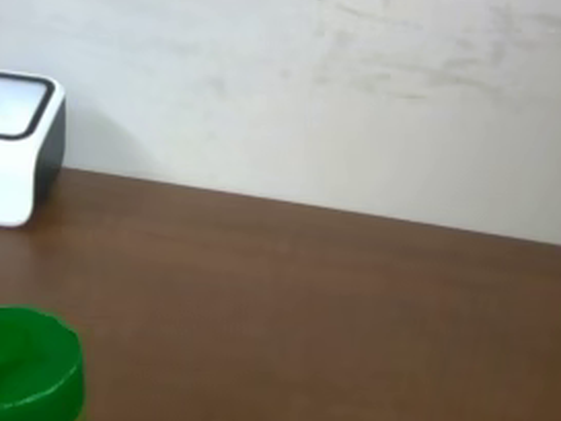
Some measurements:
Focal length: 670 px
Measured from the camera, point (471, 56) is 57.5 centimetres away.
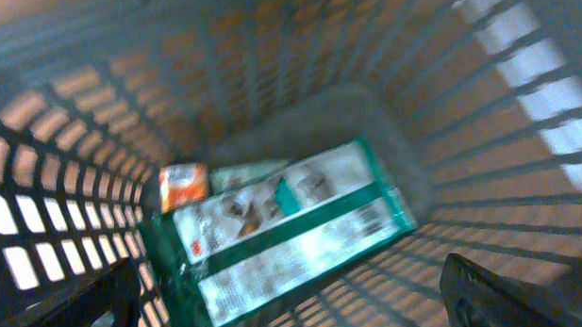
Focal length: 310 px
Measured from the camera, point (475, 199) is 34.6 centimetres away.
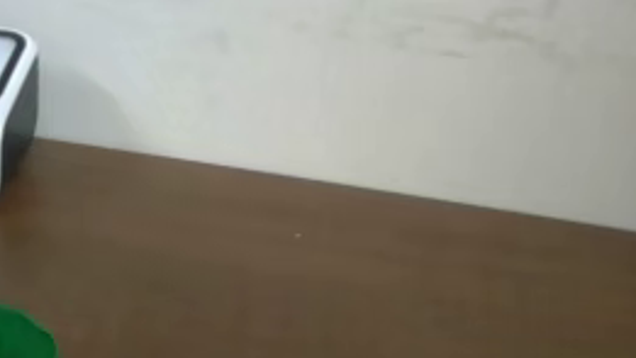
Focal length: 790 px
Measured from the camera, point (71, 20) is 59.7 centimetres away.
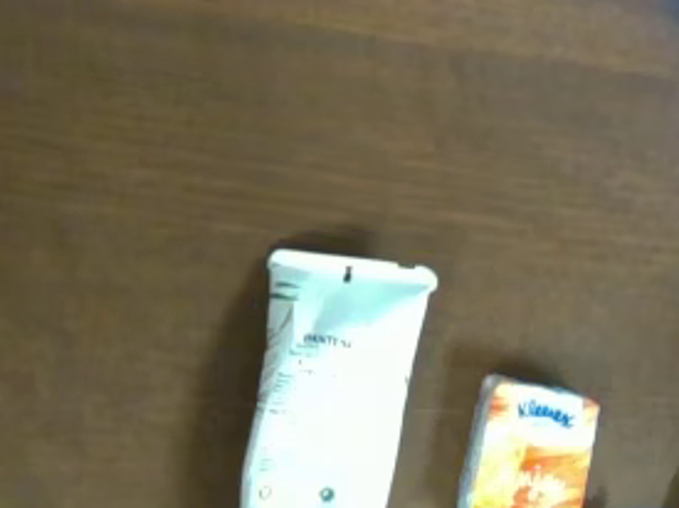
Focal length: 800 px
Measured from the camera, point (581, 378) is 38.5 centimetres away.
